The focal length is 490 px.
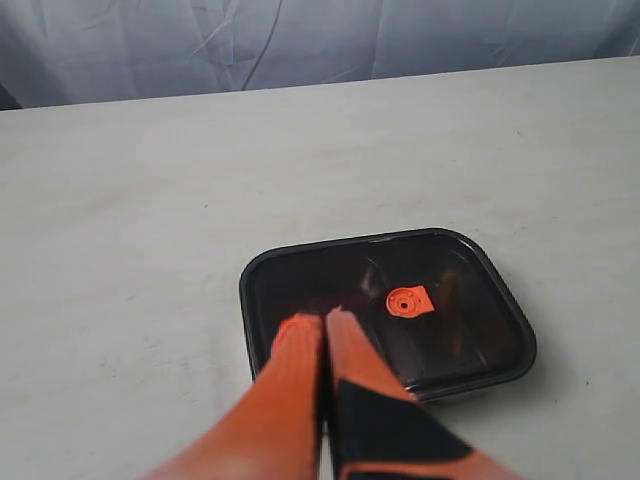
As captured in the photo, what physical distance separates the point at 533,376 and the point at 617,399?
7.1cm

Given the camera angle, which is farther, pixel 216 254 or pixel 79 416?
pixel 216 254

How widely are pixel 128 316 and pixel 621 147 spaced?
680 millimetres

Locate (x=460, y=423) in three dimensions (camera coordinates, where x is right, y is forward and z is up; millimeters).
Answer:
(114, 398, -165)

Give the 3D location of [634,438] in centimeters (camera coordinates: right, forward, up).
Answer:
(25.6, 40.1, -17.9)

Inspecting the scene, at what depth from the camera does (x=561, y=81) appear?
0.827 m

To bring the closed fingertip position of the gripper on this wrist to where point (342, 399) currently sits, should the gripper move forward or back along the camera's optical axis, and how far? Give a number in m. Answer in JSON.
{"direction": "back", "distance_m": 0.040}

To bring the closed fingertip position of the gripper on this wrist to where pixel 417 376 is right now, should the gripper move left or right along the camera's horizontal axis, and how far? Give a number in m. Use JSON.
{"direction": "right", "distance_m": 0.079}

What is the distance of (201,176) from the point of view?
0.584 meters

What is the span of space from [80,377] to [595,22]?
1010 mm

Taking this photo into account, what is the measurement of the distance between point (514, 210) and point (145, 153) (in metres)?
0.451

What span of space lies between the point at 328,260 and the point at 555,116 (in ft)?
1.645

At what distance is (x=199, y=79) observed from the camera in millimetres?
790

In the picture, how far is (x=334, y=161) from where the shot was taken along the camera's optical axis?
62.6 cm

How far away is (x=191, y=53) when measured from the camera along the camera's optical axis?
75.8 cm

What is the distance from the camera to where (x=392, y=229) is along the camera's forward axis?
55.0cm

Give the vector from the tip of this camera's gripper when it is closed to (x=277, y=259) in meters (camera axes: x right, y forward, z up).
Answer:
(-0.037, 0.306, -0.004)

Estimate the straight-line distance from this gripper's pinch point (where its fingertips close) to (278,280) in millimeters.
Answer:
310

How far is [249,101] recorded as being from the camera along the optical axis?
2.321ft

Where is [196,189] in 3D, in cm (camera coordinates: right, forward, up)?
(-14.0, 56.7, 3.3)

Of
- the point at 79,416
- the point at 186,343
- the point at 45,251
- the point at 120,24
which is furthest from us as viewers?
the point at 120,24

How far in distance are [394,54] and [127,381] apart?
2.236 feet

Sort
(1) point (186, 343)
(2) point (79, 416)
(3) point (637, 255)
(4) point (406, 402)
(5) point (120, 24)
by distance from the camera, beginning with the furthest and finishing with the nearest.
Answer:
(5) point (120, 24) → (3) point (637, 255) → (1) point (186, 343) → (2) point (79, 416) → (4) point (406, 402)

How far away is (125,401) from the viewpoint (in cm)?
39.0

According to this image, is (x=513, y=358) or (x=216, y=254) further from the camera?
(x=216, y=254)

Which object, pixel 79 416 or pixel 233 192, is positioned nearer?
pixel 79 416

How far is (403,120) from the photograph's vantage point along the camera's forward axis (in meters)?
0.707
